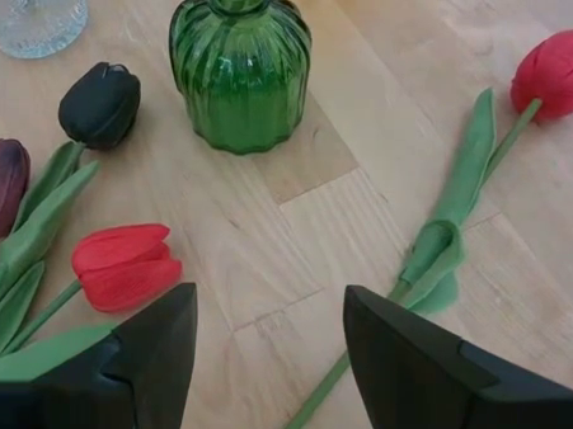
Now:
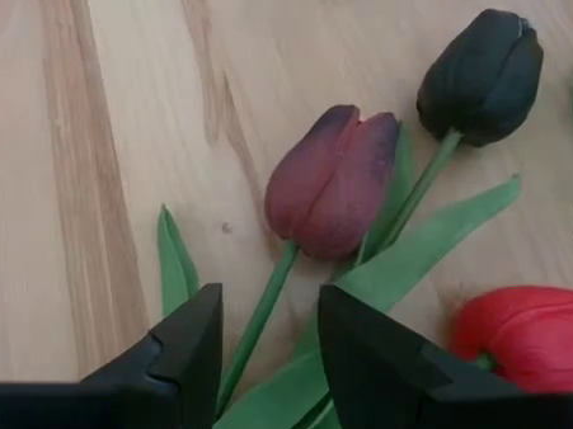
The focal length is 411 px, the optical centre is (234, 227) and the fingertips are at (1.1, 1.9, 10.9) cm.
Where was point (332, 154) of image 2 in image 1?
out of view
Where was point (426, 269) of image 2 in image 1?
[41, 229]
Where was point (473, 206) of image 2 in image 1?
[67, 185]
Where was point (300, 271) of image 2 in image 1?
out of view
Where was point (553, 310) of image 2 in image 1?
[99, 238]
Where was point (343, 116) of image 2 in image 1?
out of view
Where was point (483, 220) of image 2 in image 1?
[71, 192]
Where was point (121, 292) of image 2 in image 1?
out of view
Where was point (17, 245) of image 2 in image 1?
out of view
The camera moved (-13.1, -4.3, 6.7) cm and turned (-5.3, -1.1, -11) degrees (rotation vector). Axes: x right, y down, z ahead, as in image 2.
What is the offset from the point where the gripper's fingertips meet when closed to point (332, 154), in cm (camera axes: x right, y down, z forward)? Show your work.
Match in image 1: out of view, so can't triangulate
Depth by eye ≈ 11.0 cm
Right of the camera = (x - centre x) * depth / focal length = (332 - 234) * 11.0 / 411 = 2.6 cm
Down from the camera = (y - centre y) * depth / focal length = (154 - 227) * 11.0 / 411 = -2.0 cm
Offset = (right, down, depth) - fingertips = (2.6, -2.0, 11.0) - (1.1, 1.9, 10.9) = (1.5, -3.9, 0.1) cm
Between the fingers? no
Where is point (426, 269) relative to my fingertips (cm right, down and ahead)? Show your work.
Match in image 1: (41, 229)
Lens distortion: small
Corrected for the turn = (41, 229) rotated by (5.3, 1.1, 11) degrees = (56, 155)
Disparity in x = 56 - 426 = -370 px
Pixels from centre = 56 - 234 = -178 px
Depth = (focal length * move right - pixels from centre * move ahead) / disparity = (411 * (-13.1) - (-178) * 6.7) / (-370) = (-5384.1 - (-1192.6)) / (-370) = -4191.5 / (-370) = 11.3 cm
Right of the camera = (x - centre x) * depth / focal length = (426 - 234) * 11.3 / 411 = 5.3 cm
Down from the camera = (y - centre y) * depth / focal length = (269 - 227) * 11.3 / 411 = 1.2 cm
Offset = (right, down, depth) - fingertips = (5.3, 1.2, 11.3) - (1.1, 1.9, 10.9) = (4.2, -0.7, 0.4) cm
Between the fingers? maybe
